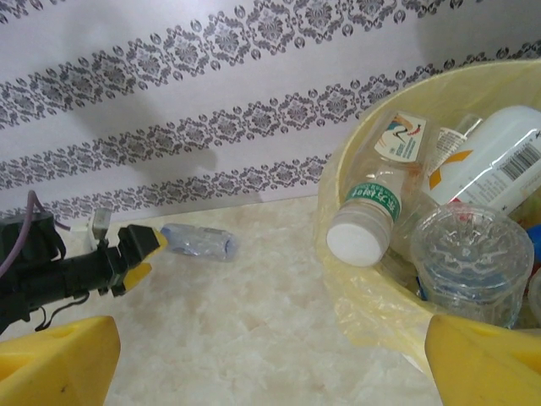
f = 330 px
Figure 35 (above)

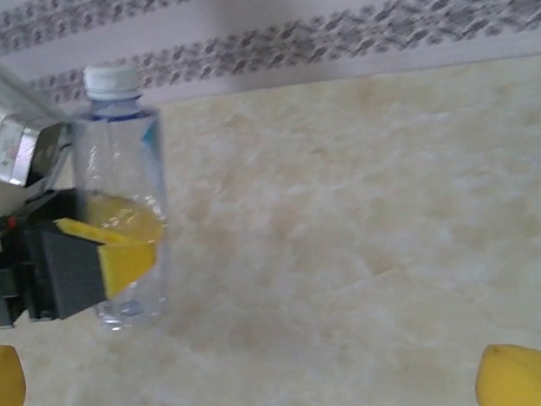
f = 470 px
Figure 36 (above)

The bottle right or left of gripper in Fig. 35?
right
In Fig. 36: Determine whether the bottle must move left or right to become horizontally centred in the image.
right
